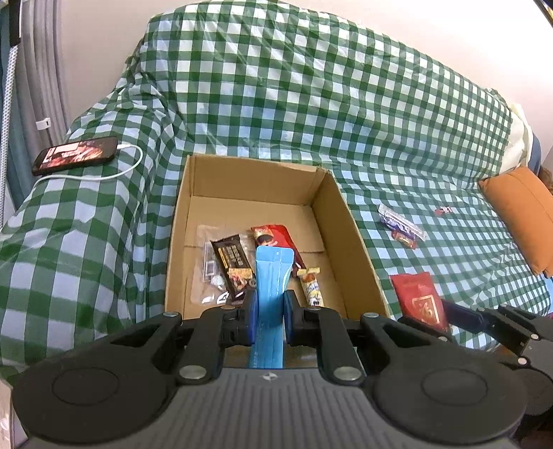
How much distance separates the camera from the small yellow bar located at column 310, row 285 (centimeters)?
about 40.6 cm
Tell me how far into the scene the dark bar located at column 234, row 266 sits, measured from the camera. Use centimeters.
about 39.1 cm
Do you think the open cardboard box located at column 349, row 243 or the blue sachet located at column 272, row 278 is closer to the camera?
the blue sachet
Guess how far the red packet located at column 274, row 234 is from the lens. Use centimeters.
about 47.8 cm
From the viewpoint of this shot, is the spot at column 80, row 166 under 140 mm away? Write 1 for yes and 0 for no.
0
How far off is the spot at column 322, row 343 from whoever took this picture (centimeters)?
about 7.4 cm
